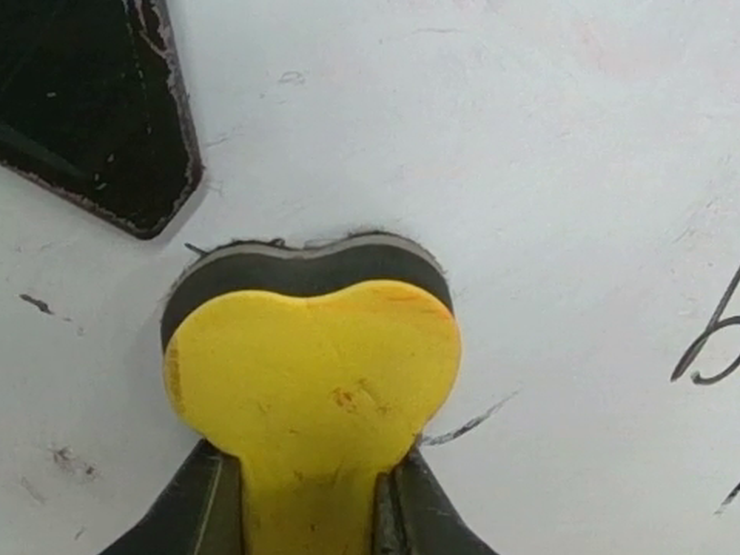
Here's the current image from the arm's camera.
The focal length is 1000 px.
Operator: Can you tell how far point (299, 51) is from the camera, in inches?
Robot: 5.0
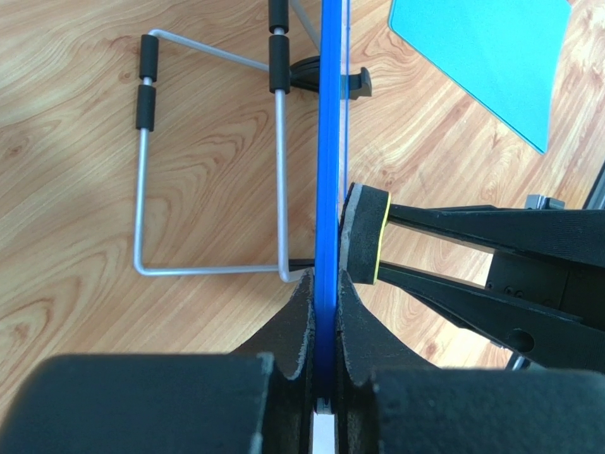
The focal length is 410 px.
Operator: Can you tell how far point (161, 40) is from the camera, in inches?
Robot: 10.7
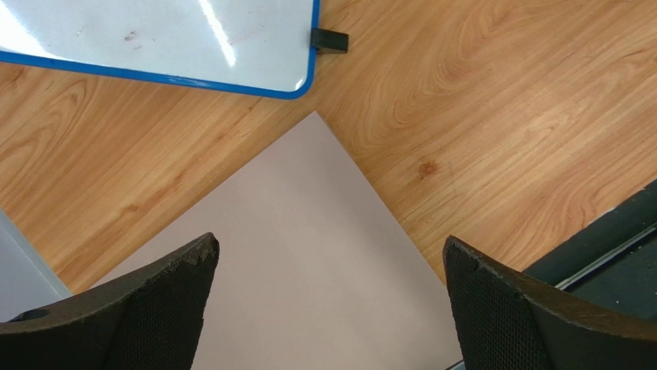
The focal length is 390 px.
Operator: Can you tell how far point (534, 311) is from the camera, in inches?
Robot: 3.3
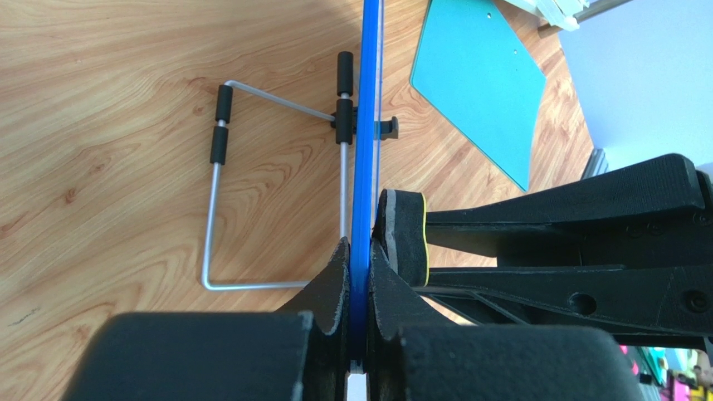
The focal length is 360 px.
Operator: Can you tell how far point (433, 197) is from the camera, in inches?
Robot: 16.9
